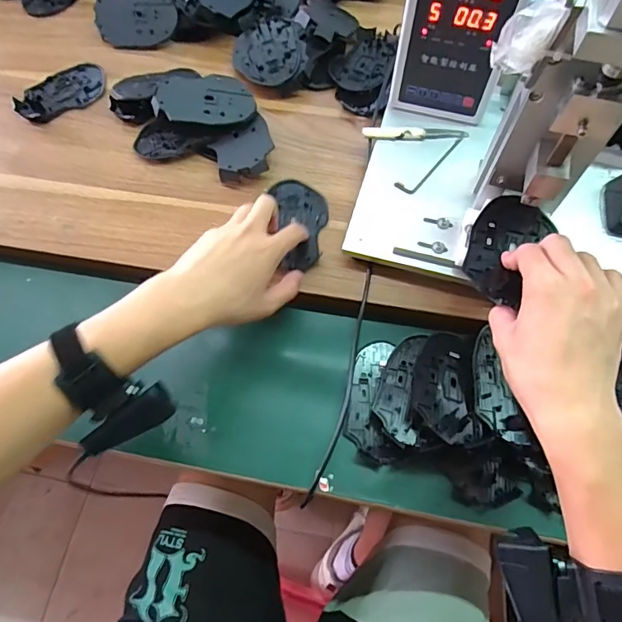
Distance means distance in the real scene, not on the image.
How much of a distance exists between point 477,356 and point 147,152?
43.0cm

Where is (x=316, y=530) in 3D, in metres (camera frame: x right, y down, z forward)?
(0.013, 0.520, 1.088)

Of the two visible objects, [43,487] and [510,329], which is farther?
[43,487]

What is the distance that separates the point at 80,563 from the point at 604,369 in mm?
1192

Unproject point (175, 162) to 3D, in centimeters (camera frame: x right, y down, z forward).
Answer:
(-15.9, -17.3, 53.9)

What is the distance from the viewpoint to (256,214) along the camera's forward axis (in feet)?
1.390

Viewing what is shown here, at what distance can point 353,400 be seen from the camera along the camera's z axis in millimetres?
443

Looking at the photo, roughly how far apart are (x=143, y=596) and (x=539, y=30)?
0.626 metres

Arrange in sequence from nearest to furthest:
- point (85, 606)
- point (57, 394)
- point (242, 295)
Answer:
point (57, 394) → point (242, 295) → point (85, 606)

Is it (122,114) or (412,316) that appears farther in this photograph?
(122,114)

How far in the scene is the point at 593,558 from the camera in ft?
0.920

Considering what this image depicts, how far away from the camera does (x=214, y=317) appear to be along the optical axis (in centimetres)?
36.8

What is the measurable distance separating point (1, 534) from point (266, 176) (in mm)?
1045

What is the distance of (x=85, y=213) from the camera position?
0.516m

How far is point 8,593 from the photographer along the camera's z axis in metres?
1.001

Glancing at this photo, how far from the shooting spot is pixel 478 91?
0.484 meters

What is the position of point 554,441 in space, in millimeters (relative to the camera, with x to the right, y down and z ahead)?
(158, 85, 298)

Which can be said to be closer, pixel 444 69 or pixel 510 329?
pixel 510 329

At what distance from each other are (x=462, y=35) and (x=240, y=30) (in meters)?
0.300

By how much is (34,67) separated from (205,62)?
8.70 inches

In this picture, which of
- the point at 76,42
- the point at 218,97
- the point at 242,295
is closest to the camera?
the point at 242,295

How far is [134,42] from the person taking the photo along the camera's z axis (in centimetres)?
61.8

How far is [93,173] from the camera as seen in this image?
1.766ft
